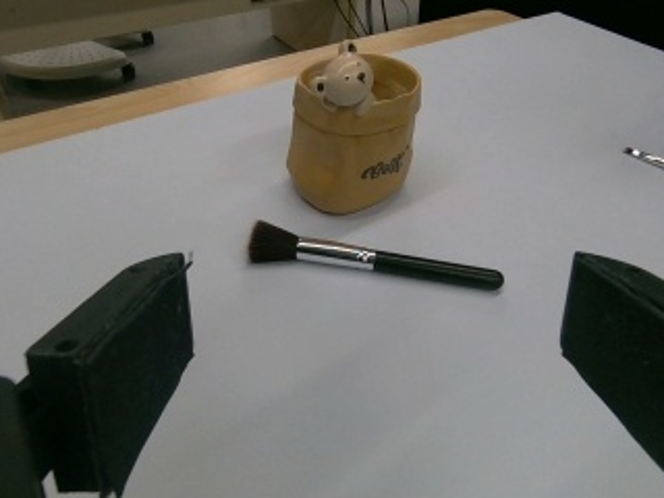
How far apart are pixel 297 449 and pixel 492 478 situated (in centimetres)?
8.2

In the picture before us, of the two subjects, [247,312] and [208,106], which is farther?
[208,106]

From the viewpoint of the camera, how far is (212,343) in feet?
0.750

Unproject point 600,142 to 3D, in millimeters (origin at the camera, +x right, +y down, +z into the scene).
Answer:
(226, -90, 377)

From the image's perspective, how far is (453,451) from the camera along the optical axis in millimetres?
193

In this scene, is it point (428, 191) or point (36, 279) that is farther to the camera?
point (428, 191)

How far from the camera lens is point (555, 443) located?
0.646 ft

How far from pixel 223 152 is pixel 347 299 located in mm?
171

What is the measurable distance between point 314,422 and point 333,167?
14.7 centimetres

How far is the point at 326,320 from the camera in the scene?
0.240 meters

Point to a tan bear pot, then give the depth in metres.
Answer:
(353, 133), 0.258 metres

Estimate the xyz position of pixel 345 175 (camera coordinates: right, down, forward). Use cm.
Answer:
(0.8, -4.5, 27.5)

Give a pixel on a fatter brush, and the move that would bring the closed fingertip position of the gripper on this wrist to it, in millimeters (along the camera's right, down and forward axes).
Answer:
(372, 256), offset (14, -3, 147)

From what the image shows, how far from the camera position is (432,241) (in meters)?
0.285

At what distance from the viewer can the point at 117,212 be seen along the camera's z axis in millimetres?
297

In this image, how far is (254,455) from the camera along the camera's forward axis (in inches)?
7.48

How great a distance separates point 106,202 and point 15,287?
7.9 centimetres

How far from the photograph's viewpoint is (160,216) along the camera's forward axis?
0.969 ft

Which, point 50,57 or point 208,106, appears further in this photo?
point 50,57
